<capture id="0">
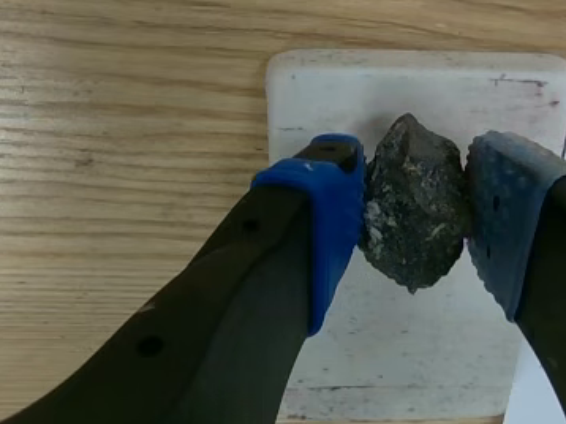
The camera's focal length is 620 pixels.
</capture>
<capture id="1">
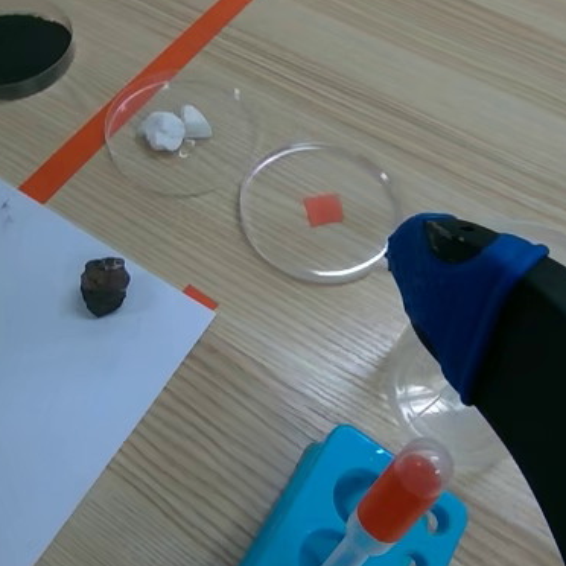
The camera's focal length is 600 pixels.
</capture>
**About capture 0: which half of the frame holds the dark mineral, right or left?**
right

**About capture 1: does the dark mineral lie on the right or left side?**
left

